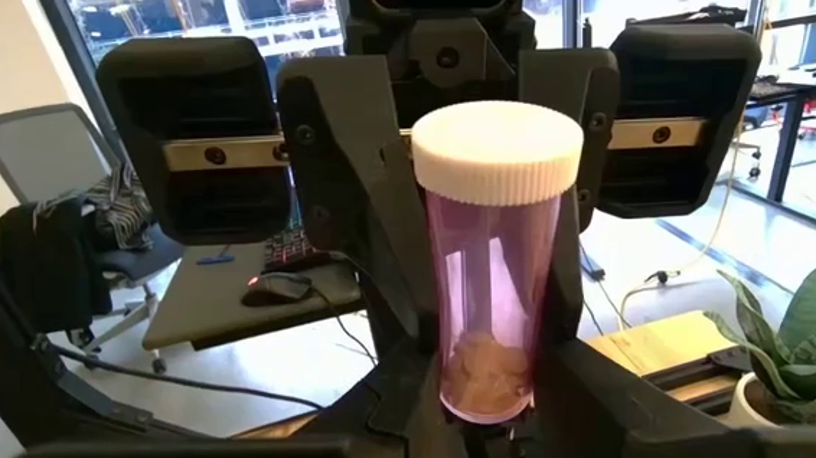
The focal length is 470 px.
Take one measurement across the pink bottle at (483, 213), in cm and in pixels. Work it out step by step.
True size ~ 6.6 cm
Opposite edges: (448, 407), (504, 101)
Apparent size = sqrt((504 - 448)**2 + (407 - 101)**2) = 311 px
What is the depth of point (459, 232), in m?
0.082
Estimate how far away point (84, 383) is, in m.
0.358
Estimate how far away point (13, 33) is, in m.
2.352
